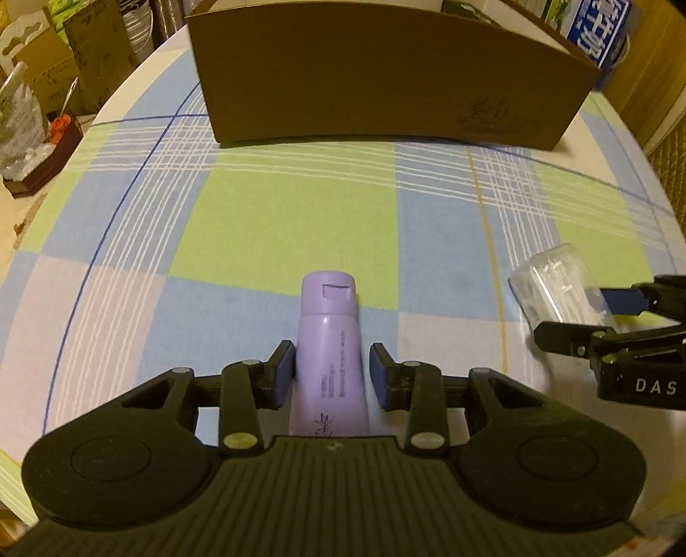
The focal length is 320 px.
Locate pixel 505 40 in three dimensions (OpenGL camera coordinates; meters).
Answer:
(0.125, 0.170, -0.162)

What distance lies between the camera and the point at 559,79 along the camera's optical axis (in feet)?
0.609

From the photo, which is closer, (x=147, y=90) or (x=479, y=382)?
(x=479, y=382)

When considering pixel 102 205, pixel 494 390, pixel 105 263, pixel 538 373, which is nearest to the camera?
pixel 494 390

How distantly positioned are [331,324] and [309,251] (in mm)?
70

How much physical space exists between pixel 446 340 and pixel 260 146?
206 mm

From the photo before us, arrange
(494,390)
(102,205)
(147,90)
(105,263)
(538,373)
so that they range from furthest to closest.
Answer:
1. (147,90)
2. (102,205)
3. (105,263)
4. (538,373)
5. (494,390)

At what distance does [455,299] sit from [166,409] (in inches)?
6.78

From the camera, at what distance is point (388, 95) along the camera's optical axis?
0.706ft

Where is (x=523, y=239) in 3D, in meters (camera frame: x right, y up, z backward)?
(0.147, 0.026, -0.217)

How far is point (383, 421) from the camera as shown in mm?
153

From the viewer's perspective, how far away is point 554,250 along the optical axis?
0.594 feet

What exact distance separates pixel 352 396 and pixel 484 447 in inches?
3.25

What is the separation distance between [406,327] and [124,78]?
1.341 metres

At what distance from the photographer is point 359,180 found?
0.766 feet

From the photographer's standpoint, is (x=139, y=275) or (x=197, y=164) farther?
(x=197, y=164)

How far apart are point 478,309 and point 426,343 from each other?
0.044 metres

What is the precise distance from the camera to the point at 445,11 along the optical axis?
306 mm

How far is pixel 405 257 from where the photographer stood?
204mm

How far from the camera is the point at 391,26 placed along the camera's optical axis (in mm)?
161

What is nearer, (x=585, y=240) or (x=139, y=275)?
(x=139, y=275)

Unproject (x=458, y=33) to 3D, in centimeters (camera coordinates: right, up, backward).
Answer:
(8.6, 16.6, -16.3)

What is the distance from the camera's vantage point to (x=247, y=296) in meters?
0.185
